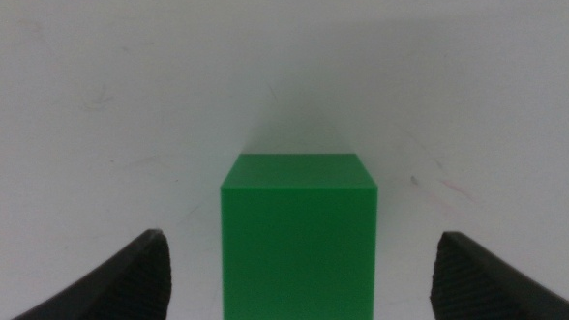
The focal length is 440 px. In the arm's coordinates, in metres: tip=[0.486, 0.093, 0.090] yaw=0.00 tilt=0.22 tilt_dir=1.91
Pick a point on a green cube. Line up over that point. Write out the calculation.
Green cube: pixel (298, 233)
Where the gripper would land: (304, 232)
Gap right in the picture ≈ -0.002 m
Gap up in the picture ≈ -0.001 m
Picture right, in the arm's axes = (cos(yaw), sin(yaw)) = (cos(0.00), sin(0.00)) = (1.000, 0.000)
Picture up, in the arm's axes = (-sin(yaw), cos(yaw)) = (0.000, 1.000)
Move = gap right × picture right + gap up × picture up = -0.002 × (1.000, 0.000) + (-0.001) × (0.000, 1.000) = (-0.002, -0.001) m
Target = tip + move = (0.486, 0.093) + (-0.002, -0.001) = (0.484, 0.092) m
Distance to move = √((-0.002)² + (-0.001)²) = 0.002 m
Lined up already (within 0.02 m)? 0.002 < 0.02, so yes
